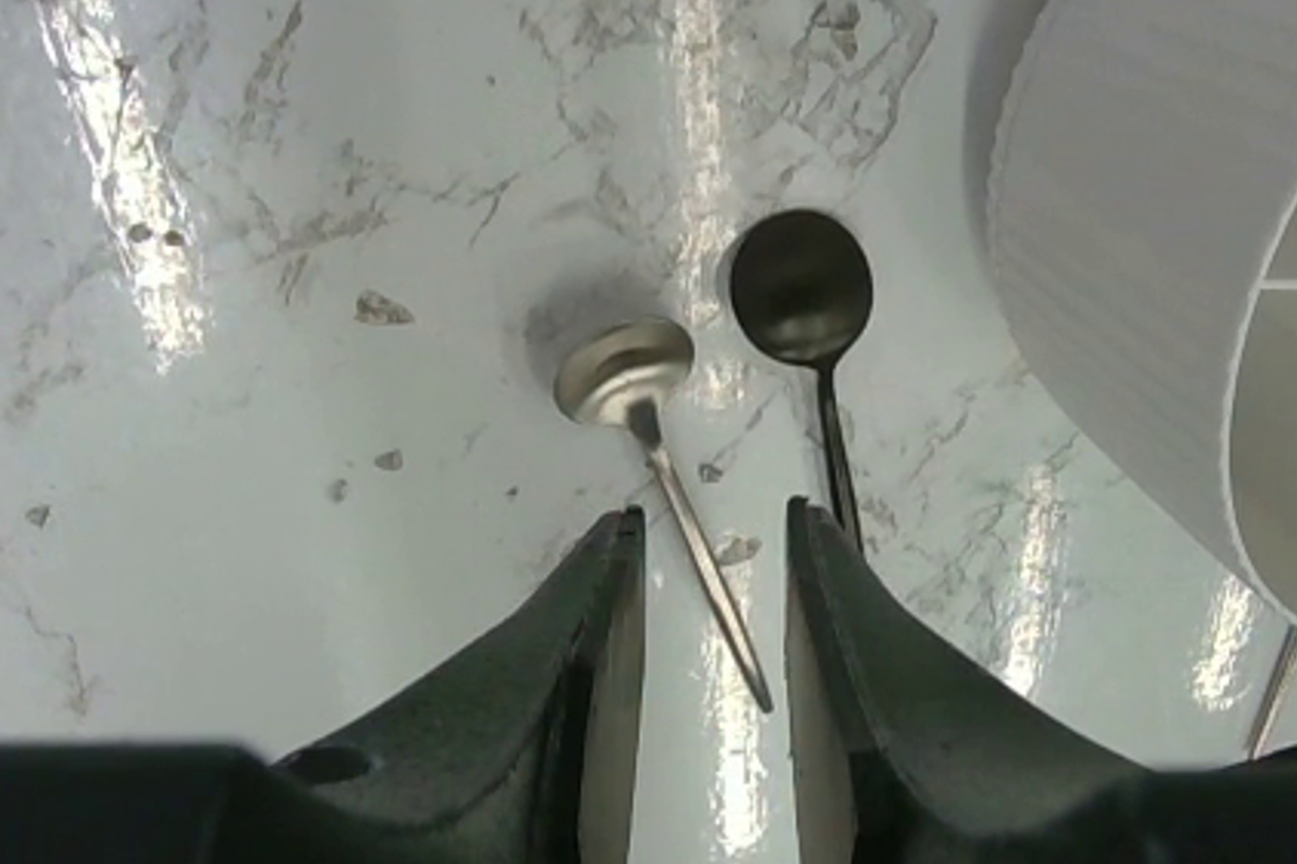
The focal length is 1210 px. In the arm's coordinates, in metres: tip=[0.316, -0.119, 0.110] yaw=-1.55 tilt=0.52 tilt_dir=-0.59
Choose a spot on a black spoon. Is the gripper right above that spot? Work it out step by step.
Black spoon: pixel (800, 278)
Where the gripper would land: (553, 256)
Error right in the image ≈ 0.050 m
Error up in the image ≈ -0.009 m
Image right, in the arm's axes = (cos(yaw), sin(yaw)) = (cos(-1.55), sin(-1.55)) = (0.021, -1.000)
Image up, in the arm's axes = (-sin(yaw), cos(yaw)) = (1.000, 0.021)
Move = error right * image right + error up * image up = 0.050 * (0.021, -1.000) + (-0.009) * (1.000, 0.021) = (-0.008, -0.050) m
Target = tip + move = (0.316, -0.119) + (-0.008, -0.050) = (0.308, -0.169) m
Distance to move = sqrt((-0.008)^2 + (-0.050)^2) = 0.051 m
Lined up (within 0.02 m)? 0.051 >= 0.02, so no
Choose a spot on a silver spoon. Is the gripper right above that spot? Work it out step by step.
Silver spoon: pixel (616, 379)
Where the gripper would land: (553, 256)
Error right in the image ≈ 0.010 m
Error up in the image ≈ -0.023 m
Image right, in the arm's axes = (cos(yaw), sin(yaw)) = (cos(-1.55), sin(-1.55)) = (0.021, -1.000)
Image up, in the arm's axes = (-sin(yaw), cos(yaw)) = (1.000, 0.021)
Move = error right * image right + error up * image up = 0.010 * (0.021, -1.000) + (-0.023) * (1.000, 0.021) = (-0.023, -0.010) m
Target = tip + move = (0.316, -0.119) + (-0.023, -0.010) = (0.293, -0.129) m
Distance to move = sqrt((-0.023)^2 + (-0.010)^2) = 0.025 m
Lined up (within 0.02 m)? 0.025 >= 0.02, so no
